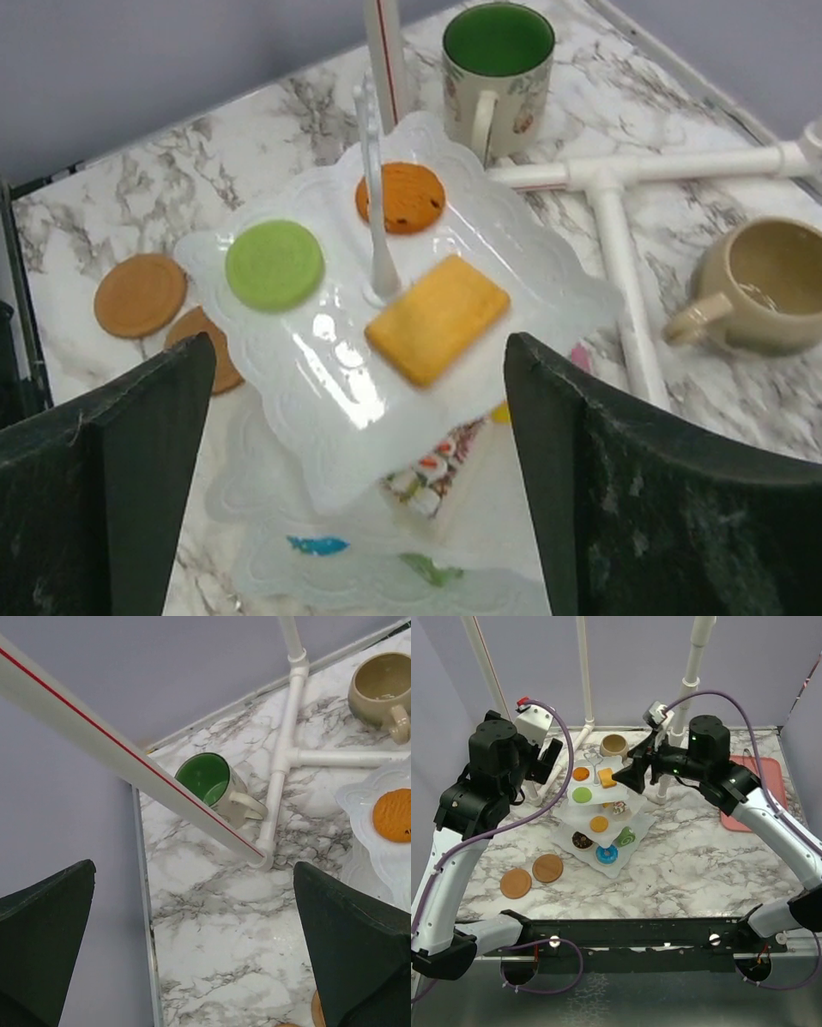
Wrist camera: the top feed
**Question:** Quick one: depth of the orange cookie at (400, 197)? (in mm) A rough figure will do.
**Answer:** 290 millimetres

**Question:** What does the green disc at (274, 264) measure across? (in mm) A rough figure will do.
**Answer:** 45 millimetres

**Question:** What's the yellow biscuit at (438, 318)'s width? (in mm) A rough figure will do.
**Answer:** 36 millimetres

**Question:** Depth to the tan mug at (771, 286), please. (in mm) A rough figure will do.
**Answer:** 471 millimetres

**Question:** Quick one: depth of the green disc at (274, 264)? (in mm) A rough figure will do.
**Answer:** 274 millimetres

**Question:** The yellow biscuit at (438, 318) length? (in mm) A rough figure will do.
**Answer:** 55 millimetres

